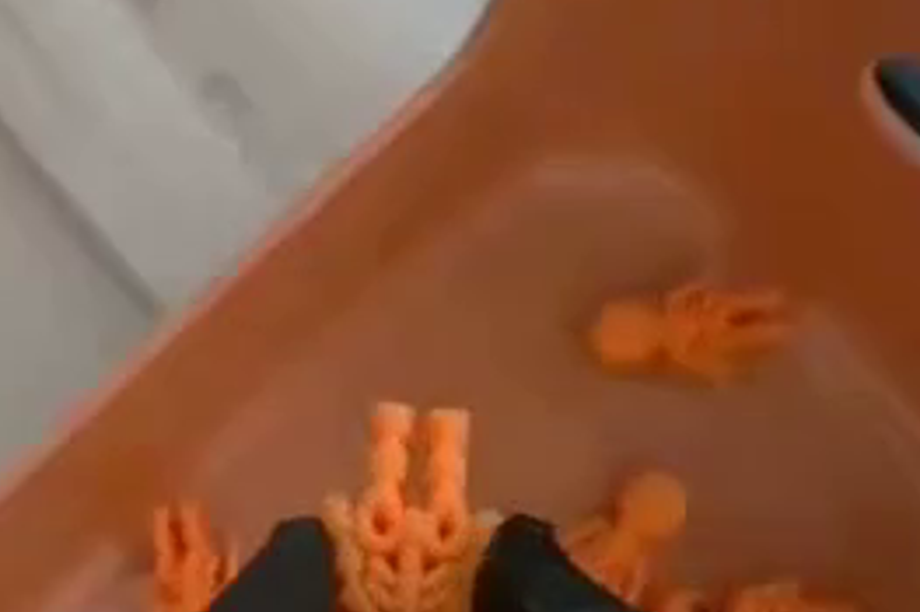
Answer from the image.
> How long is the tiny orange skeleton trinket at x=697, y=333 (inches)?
1.4 in
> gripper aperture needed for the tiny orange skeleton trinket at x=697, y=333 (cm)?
1.7 cm
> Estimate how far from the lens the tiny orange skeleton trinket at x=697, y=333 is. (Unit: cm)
20.6 cm
